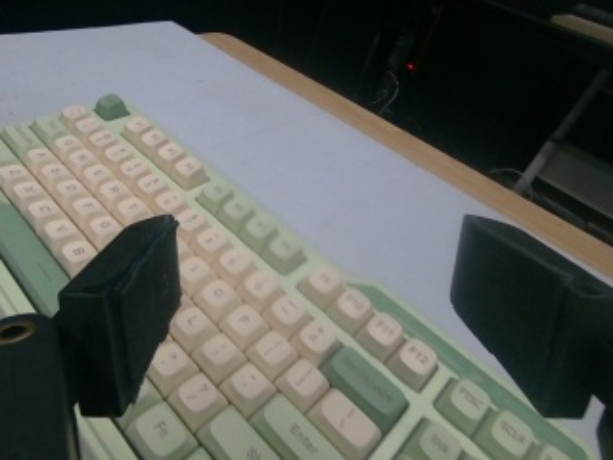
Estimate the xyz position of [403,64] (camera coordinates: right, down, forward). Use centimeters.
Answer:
(41.9, -72.5, 183.5)

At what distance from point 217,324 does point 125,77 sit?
0.32 meters

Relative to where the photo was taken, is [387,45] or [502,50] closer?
[502,50]

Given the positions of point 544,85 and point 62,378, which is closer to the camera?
point 62,378

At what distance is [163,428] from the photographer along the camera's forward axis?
147 mm

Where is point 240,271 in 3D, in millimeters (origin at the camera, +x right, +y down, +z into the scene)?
(-33, 21, 205)

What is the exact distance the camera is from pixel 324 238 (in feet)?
0.97

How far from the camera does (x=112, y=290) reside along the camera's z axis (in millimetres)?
65

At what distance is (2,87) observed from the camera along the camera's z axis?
0.33 metres

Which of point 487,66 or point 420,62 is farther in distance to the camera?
point 420,62

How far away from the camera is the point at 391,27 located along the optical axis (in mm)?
1709

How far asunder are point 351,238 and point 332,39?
1.41 m

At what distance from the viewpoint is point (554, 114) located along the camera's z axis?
1441 mm

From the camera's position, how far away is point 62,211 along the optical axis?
0.21m

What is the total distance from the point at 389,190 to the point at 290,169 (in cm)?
8.8

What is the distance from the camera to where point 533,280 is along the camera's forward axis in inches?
3.06

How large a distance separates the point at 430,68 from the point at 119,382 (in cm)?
190.0

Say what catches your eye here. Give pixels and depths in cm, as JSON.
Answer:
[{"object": "keyboard", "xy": [69, 192], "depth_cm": 22.0}]
